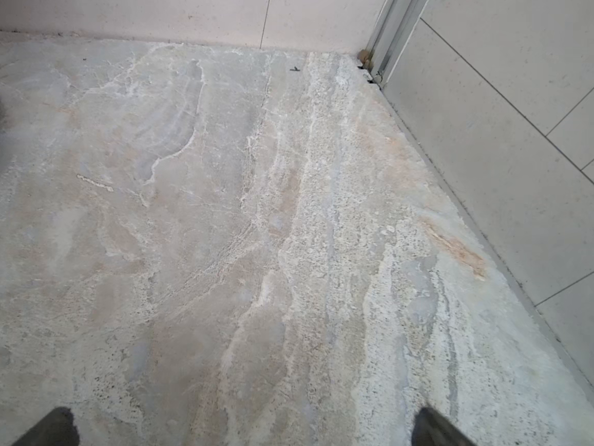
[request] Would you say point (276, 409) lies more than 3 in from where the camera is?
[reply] yes
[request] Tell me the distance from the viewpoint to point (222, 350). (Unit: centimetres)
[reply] I'd estimate 17.8 cm.
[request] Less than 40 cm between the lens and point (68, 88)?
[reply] yes
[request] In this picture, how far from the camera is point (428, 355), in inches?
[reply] 8.6 in.
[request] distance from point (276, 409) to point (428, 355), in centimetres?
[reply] approx 9.8 cm
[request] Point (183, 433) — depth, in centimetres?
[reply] 15.0 cm from the camera.
